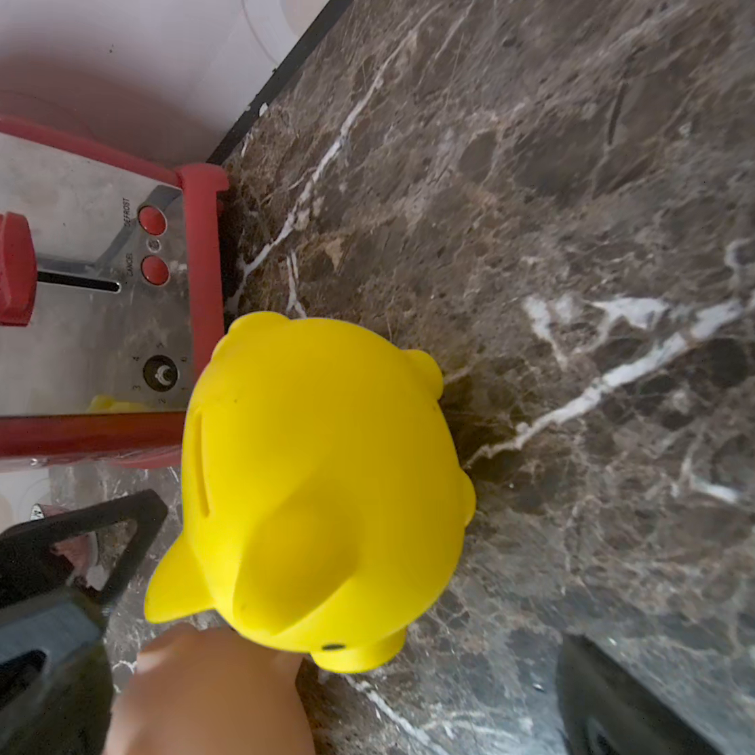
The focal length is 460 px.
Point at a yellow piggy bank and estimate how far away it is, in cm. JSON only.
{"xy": [328, 493], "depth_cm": 12.9}
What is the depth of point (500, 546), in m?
0.180
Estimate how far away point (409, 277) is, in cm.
20.9
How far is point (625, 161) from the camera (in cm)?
14.6
